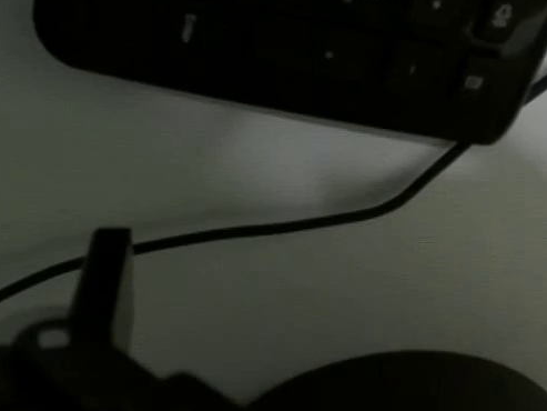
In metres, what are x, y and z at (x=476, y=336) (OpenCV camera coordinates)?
(0.075, 0.049, 0.316)

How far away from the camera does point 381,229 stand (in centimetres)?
28.0

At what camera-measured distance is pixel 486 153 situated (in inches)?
10.61

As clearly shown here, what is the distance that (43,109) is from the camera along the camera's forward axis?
0.765 ft

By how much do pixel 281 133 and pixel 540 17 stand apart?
7.9 cm

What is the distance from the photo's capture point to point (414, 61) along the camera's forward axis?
8.66 inches

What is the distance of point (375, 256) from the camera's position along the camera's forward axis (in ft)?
0.94

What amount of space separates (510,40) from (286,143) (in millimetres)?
71

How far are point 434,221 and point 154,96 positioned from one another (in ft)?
0.35

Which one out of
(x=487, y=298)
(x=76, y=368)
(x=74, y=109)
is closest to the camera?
(x=76, y=368)

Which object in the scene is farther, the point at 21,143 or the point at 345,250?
the point at 345,250

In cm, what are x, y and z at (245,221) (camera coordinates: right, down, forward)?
(-1.0, 0.5, 26.8)

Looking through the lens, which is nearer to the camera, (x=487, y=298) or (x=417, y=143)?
(x=417, y=143)

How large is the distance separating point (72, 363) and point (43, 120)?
0.14 metres

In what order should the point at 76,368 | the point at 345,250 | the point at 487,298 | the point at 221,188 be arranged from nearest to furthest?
the point at 76,368, the point at 221,188, the point at 345,250, the point at 487,298

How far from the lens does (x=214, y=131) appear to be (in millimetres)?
247

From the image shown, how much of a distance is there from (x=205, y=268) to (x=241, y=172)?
0.04m

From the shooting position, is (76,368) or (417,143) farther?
(417,143)

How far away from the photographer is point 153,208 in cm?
25.9

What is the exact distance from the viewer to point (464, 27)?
21.8cm

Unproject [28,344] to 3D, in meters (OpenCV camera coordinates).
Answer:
(-0.034, 0.019, 0.111)

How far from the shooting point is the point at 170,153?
24.9 cm

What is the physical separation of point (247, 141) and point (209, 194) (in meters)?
0.02
